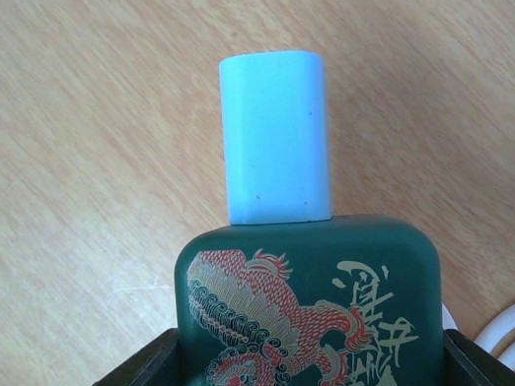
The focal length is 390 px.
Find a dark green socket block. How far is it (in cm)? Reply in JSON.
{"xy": [310, 332], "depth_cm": 7.8}
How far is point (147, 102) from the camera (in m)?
0.170
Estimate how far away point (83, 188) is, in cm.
17.5
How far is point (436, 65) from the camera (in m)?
0.157
